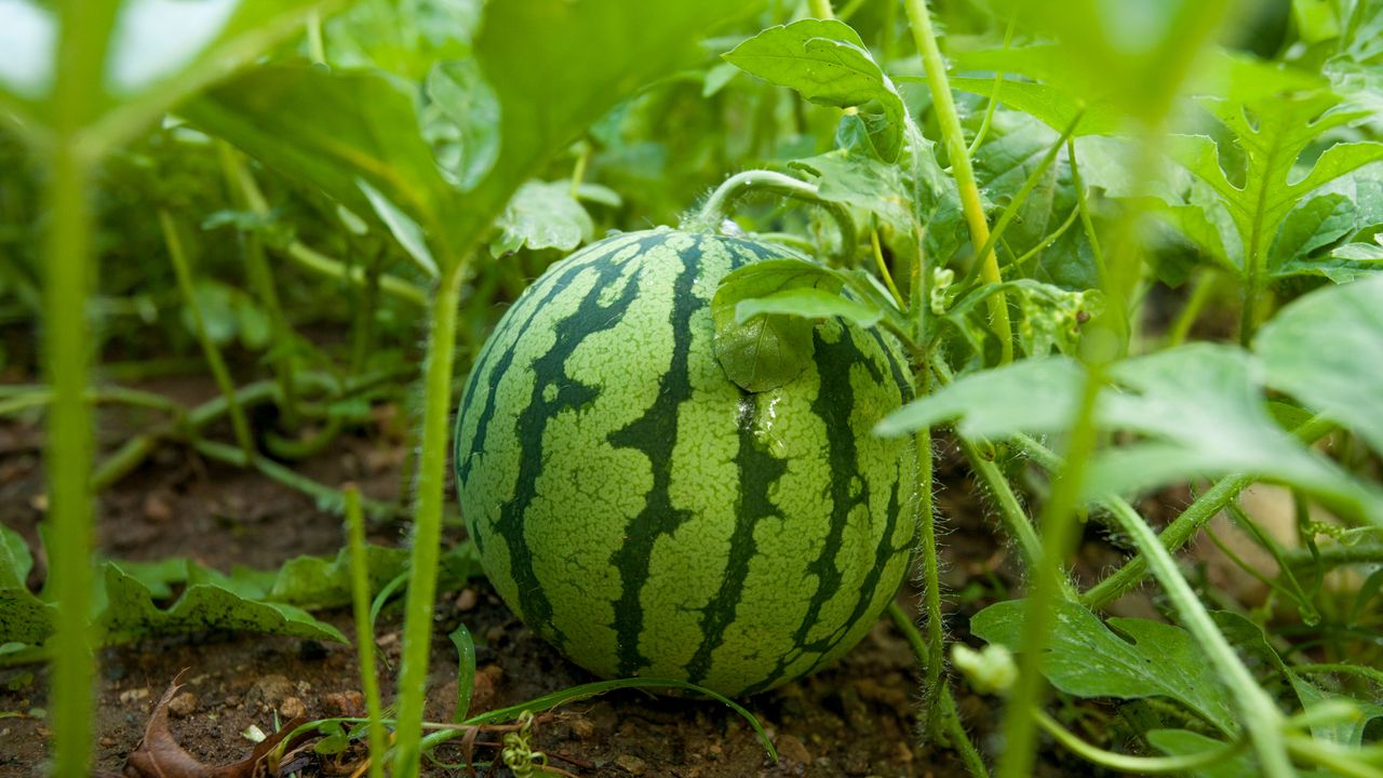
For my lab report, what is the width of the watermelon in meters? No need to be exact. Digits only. 0.19
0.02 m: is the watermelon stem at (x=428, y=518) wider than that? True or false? False.
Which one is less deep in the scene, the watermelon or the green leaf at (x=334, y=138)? green leaf
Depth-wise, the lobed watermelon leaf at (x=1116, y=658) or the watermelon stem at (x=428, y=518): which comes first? watermelon stem
